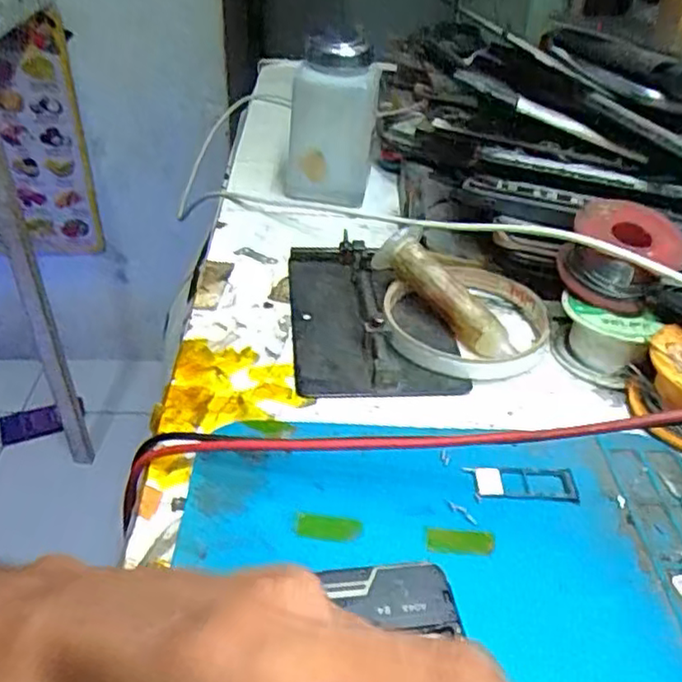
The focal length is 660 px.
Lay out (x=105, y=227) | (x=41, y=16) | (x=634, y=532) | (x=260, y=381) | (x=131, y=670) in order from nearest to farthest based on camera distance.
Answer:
(x=131, y=670) → (x=634, y=532) → (x=260, y=381) → (x=41, y=16) → (x=105, y=227)

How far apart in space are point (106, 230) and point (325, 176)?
1.250 metres

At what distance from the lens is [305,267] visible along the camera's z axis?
378 mm

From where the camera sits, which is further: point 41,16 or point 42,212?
point 42,212

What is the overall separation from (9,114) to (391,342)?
1383mm

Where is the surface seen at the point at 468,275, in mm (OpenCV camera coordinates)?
(70, -36, 363)

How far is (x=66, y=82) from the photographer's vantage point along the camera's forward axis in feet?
4.465

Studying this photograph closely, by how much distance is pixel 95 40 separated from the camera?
4.693ft

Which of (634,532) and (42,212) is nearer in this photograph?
(634,532)

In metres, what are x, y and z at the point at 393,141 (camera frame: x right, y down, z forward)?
(0.039, -0.148, 0.489)

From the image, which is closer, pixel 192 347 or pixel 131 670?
pixel 131 670

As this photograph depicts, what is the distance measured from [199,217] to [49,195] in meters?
0.370

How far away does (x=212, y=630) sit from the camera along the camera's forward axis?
0.118m

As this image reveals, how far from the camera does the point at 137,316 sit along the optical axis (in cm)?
163.4

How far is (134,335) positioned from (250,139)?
105.9 centimetres

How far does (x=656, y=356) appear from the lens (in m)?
0.277

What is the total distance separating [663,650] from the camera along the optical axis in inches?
8.15

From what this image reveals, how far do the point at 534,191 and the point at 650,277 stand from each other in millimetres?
84

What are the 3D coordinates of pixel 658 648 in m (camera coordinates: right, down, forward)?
(0.100, 0.097, 0.207)

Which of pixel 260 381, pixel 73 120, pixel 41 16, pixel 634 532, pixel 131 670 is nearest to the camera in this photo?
pixel 131 670

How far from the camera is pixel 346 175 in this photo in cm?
44.5

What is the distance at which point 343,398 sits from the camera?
288 mm

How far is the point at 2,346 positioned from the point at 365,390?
1629 mm
